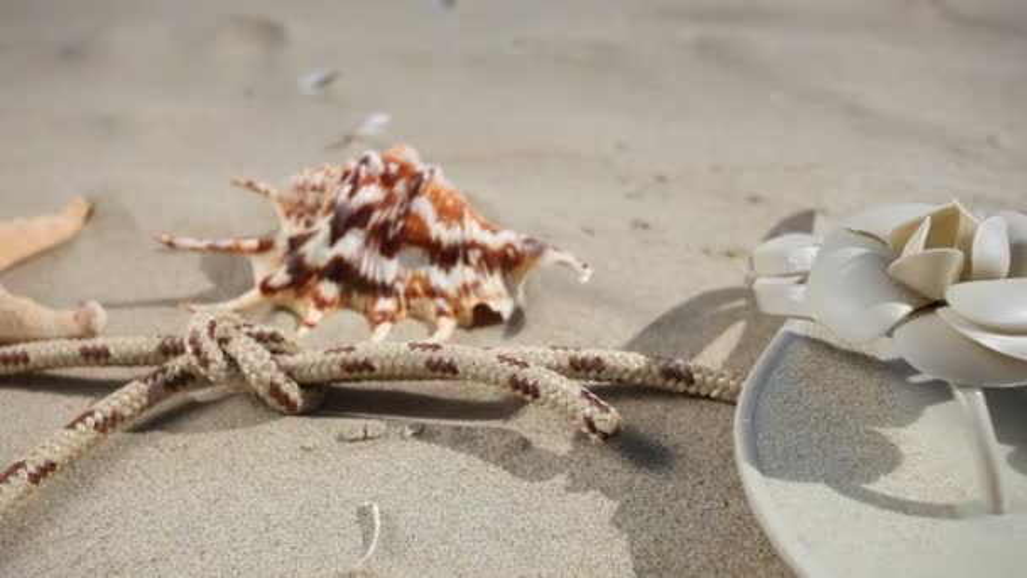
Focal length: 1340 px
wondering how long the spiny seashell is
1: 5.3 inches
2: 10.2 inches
1

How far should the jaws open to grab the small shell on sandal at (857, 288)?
0.9 inches

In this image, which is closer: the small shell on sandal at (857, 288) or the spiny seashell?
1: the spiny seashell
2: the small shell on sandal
2

